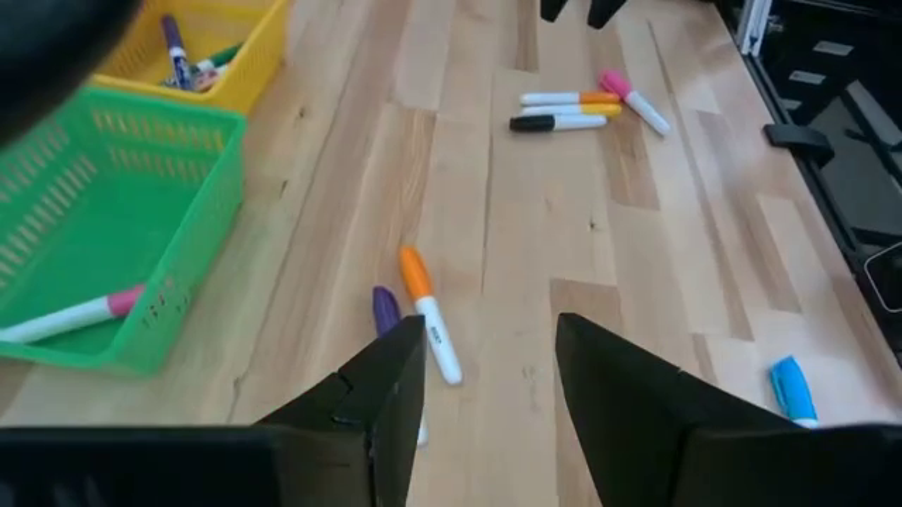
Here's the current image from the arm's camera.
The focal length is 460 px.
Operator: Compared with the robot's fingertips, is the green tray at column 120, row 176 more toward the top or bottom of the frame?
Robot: The green tray at column 120, row 176 is nearer the top of the frame than the robot's fingertips.
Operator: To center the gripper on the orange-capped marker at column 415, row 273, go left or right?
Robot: Horizontally, the orange-capped marker at column 415, row 273 is offset from the gripper to the left.
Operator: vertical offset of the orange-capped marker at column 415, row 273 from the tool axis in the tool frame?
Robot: The up/down move of the end effector in its own frame that lines it up with the orange-capped marker at column 415, row 273 is 4.6 cm down.
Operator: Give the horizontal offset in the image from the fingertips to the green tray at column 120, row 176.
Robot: I need to move sideways to line up with the green tray, and the move is 22.3 cm left.
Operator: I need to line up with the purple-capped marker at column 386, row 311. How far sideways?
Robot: Measured left/right from the fingertips, the purple-capped marker at column 386, row 311 sits 4.8 cm left.
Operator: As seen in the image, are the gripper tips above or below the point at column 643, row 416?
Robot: The gripper tips appear above the point at column 643, row 416 in the image.
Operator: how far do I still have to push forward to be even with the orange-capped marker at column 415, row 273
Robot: Only counting the approach direction, the orange-capped marker at column 415, row 273 is forward of the fingertip plane by 15.3 cm.
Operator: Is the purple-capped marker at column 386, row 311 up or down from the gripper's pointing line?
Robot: For pointing at the purple-capped marker at column 386, row 311, the required vertical shift in gripper coordinates is down.
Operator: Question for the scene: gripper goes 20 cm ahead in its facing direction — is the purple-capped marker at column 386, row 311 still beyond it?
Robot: nope
